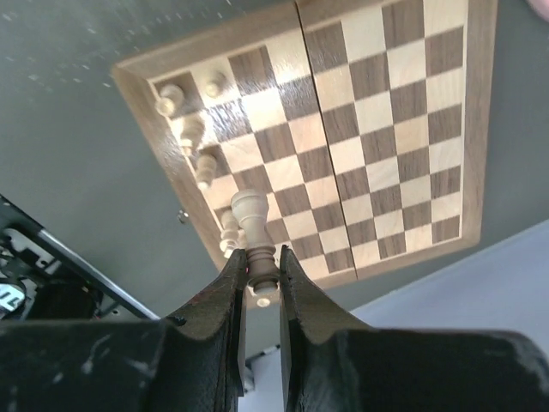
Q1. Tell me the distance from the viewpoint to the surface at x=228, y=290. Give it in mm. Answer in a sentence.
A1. The image puts the surface at x=228, y=290 at a depth of 94 millimeters.

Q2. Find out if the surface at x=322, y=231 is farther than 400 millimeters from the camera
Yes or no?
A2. no

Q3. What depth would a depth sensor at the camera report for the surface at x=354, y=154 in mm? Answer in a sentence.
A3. The distance between the camera and the surface at x=354, y=154 comes out to 300 millimeters.

